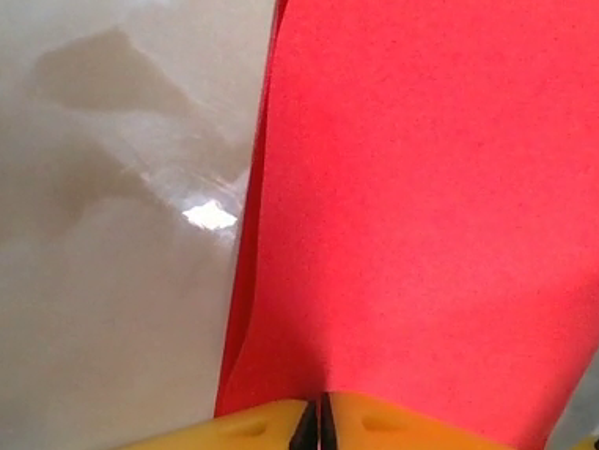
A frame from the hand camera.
Next: depth of the point at column 565, row 280 minus depth of the point at column 409, row 293. In centimeters, please. Roughly is fine.
4
Estimate the distance from the camera to the point at column 156, row 279. In centimeters, please. Roughly is fine.
7
Estimate how far from the lens the point at column 241, row 243 is. In centimeters, please. Roughly is fine.
7
Depth check: is the point at column 326, row 125 in front of the point at column 557, row 167 from the camera's point of view?
yes
distance from camera to the point at column 134, row 307, in centimeters? Roughly is fine.
7
